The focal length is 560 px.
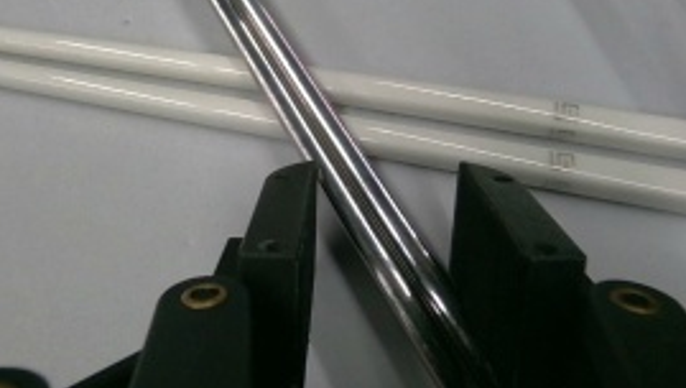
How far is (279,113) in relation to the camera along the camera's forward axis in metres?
0.11

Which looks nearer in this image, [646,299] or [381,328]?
[646,299]

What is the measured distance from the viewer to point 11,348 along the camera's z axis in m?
0.11

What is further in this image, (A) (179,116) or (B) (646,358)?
(A) (179,116)

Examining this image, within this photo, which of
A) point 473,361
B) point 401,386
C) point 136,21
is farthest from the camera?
point 136,21

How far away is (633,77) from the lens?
0.12 meters

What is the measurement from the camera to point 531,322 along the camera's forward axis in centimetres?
6.9

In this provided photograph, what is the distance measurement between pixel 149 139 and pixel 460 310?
0.246ft

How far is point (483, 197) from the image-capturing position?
0.271 feet

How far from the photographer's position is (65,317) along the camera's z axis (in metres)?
0.11

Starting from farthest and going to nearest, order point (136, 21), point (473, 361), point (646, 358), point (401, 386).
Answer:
point (136, 21)
point (401, 386)
point (473, 361)
point (646, 358)

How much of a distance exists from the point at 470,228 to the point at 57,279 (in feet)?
0.27

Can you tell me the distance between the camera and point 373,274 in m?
0.09

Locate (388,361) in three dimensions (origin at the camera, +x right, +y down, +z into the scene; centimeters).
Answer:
(0.9, 3.2, 10.7)

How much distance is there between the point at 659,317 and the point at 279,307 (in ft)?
0.14

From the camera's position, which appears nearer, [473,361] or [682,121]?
[473,361]

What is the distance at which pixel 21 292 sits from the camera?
0.361ft

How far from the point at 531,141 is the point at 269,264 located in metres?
0.08

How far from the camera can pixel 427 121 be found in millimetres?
122

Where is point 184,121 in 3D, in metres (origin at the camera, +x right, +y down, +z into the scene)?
(-0.035, -0.016, 0.121)

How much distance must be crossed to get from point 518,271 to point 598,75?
7.5 cm

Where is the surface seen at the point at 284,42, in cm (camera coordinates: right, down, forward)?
(-1.3, -3.3, 12.0)
